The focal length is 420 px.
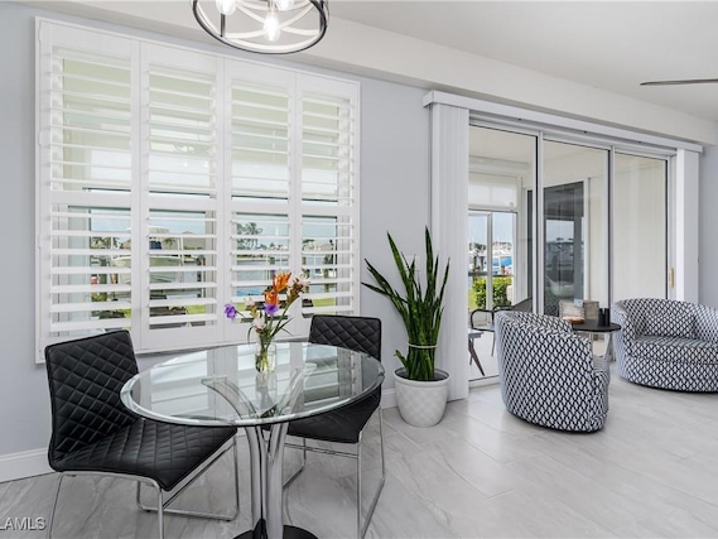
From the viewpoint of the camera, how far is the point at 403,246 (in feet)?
11.5

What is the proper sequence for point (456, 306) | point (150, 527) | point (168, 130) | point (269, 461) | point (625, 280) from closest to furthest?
point (269, 461) → point (150, 527) → point (168, 130) → point (456, 306) → point (625, 280)

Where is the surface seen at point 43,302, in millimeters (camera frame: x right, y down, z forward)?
(-1774, 184, 2391)

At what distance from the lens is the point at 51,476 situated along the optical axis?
2420 mm

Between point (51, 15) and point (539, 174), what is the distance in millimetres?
4058

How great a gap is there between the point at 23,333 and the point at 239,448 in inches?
56.0

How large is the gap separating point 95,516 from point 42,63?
2403mm

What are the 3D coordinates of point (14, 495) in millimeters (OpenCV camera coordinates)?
(-1801, 1181, 2223)

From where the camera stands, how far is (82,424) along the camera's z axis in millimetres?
1810

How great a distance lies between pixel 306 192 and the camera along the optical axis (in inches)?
123

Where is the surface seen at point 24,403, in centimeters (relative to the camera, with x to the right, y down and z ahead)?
(-189, 76, 240)

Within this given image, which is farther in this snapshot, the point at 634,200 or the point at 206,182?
the point at 634,200

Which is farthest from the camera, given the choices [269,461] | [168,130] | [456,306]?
[456,306]

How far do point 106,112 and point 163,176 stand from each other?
455 mm

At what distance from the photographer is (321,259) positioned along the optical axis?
127 inches

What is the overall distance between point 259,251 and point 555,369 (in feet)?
7.28

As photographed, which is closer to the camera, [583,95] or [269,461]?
[269,461]

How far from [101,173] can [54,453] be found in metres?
1.60

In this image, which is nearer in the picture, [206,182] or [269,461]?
[269,461]

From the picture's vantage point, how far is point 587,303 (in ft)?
12.9

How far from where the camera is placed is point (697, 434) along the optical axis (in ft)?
9.51

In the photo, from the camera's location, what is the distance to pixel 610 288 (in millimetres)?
4837

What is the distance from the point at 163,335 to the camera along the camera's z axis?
2.70m
